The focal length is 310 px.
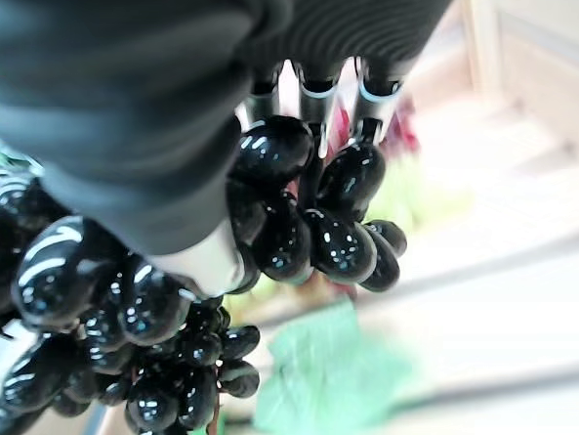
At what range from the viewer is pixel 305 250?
10.9 cm

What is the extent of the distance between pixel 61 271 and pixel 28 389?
6.5 cm

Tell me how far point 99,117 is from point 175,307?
0.06 meters

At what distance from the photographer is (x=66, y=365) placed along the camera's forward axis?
120 mm

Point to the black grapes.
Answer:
(276, 226)

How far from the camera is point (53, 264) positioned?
0.09 meters

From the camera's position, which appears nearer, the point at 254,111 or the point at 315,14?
the point at 315,14

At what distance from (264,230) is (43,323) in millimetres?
72

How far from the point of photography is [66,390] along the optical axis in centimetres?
12.3

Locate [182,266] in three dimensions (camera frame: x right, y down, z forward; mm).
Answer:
(-28, 13, 78)

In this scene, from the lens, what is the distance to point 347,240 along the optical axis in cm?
11.1

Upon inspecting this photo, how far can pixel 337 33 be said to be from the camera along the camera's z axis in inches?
2.76

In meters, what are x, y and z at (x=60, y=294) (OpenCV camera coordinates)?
(-0.066, 0.022, 0.085)

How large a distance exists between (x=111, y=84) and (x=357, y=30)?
53mm

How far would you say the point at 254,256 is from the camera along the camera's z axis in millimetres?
108

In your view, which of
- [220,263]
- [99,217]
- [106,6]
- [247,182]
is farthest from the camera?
[247,182]

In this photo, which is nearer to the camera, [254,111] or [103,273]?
[103,273]

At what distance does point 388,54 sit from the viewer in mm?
82
